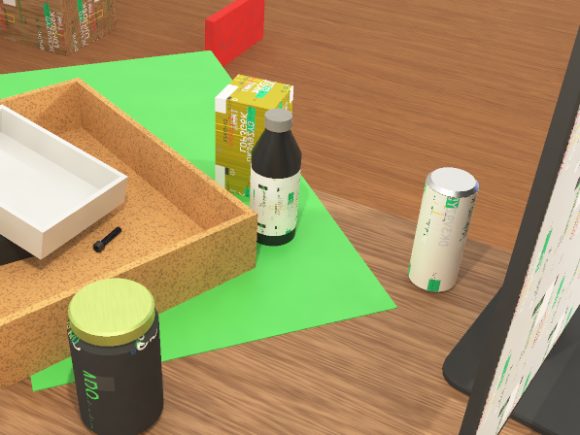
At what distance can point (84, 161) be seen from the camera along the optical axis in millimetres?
912

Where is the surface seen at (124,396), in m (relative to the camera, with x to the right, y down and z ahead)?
(-0.137, 0.149, 0.635)

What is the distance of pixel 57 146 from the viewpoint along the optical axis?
922 millimetres

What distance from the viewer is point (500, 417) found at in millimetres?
567

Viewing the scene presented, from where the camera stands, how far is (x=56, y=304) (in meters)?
0.699

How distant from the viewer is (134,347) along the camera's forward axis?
611 mm

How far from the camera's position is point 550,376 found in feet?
2.469

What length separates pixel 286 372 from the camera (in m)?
0.747

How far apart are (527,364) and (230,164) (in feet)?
1.622

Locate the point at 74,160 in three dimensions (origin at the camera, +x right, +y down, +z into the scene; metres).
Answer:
(-0.259, -0.068, 0.920)

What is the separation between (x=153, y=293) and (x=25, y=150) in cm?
29.7

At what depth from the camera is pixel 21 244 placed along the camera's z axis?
0.815 meters

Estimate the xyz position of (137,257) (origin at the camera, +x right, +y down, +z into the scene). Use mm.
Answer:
(-173, 46, 867)

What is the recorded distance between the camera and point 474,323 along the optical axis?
806 mm
